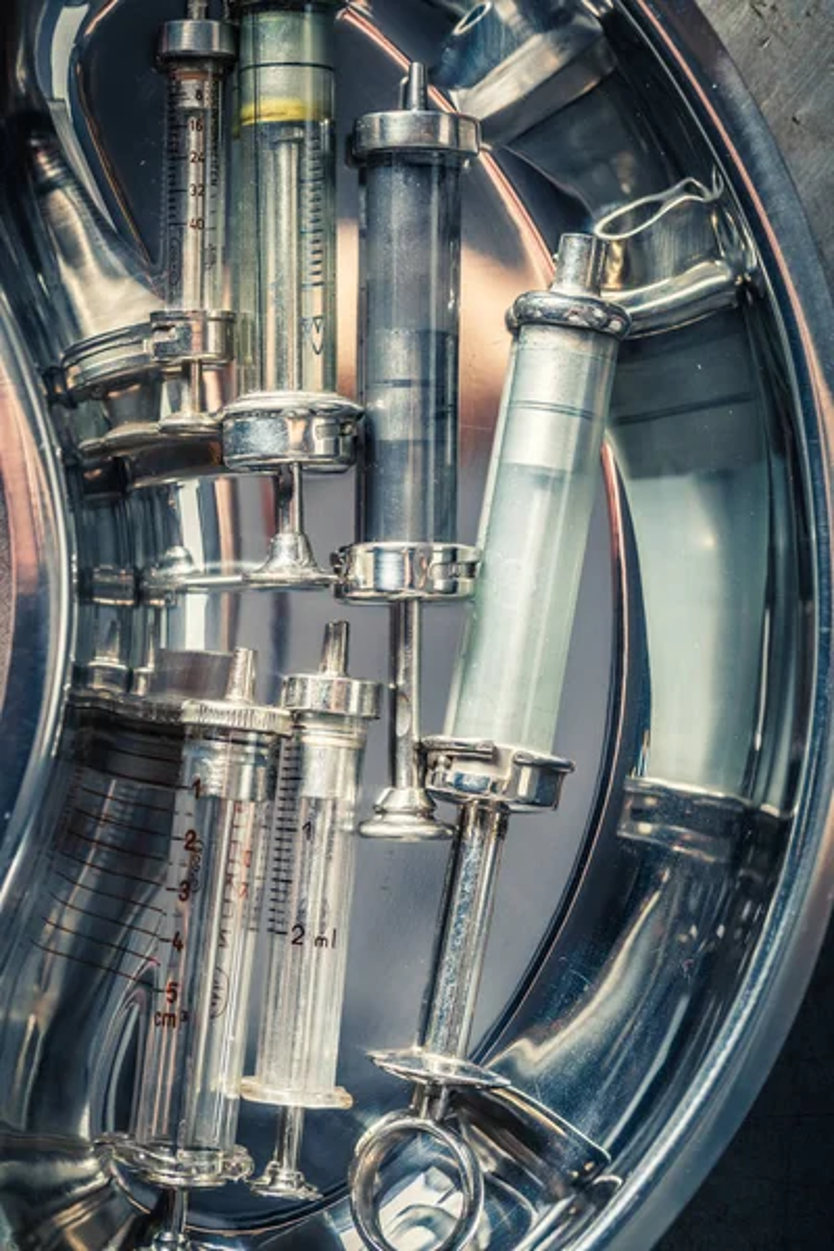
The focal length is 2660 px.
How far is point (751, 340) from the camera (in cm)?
43.7
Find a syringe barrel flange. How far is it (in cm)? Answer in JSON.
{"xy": [493, 774], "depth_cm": 42.1}
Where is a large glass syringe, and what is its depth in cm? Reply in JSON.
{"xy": [407, 403], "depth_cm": 42.5}
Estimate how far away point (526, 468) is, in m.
0.424
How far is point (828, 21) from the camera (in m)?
0.471
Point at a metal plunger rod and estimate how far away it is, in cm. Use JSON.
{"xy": [463, 930], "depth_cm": 42.5}
